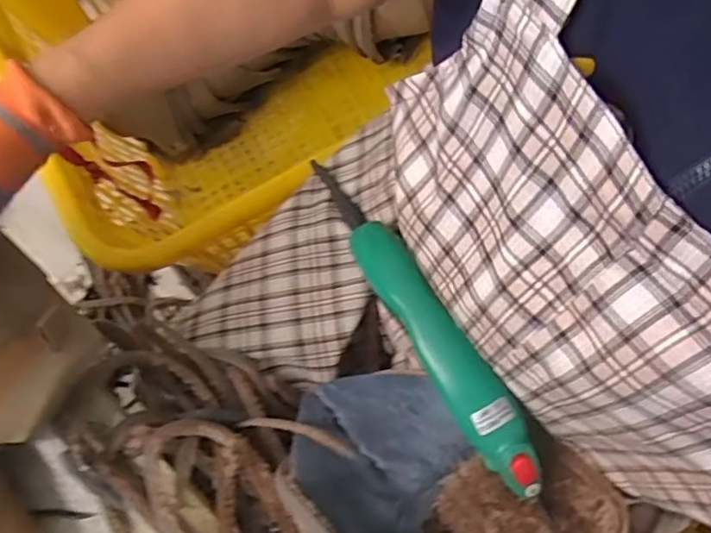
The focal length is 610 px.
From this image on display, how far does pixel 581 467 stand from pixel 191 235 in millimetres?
414

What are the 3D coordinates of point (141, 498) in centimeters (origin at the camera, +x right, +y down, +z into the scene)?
(-14.6, 15.8, 41.9)

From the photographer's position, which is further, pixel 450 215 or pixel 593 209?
pixel 450 215

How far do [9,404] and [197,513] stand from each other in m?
0.148

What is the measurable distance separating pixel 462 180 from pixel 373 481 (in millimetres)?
229

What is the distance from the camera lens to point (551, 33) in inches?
9.81

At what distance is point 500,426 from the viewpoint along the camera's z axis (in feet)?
1.290

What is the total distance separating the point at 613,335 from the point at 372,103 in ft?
2.924

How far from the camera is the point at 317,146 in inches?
42.97

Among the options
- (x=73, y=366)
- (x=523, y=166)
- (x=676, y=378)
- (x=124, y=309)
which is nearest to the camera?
(x=676, y=378)

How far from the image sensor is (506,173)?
293mm

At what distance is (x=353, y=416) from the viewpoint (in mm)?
446

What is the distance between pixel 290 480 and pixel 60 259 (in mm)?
765

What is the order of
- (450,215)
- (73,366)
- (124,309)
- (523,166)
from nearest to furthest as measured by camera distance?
1. (523,166)
2. (450,215)
3. (73,366)
4. (124,309)

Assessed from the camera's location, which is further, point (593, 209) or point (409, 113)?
point (409, 113)

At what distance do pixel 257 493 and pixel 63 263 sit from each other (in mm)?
735

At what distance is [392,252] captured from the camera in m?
0.461

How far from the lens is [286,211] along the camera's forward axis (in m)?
0.535

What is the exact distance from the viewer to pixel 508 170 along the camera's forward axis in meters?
0.290

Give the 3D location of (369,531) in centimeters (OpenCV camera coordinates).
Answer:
(1.0, 17.8, 41.1)

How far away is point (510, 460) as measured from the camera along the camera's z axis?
393 mm

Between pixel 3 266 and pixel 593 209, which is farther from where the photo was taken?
pixel 3 266

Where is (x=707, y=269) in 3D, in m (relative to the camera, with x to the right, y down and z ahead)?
(0.130, 0.001, 0.224)
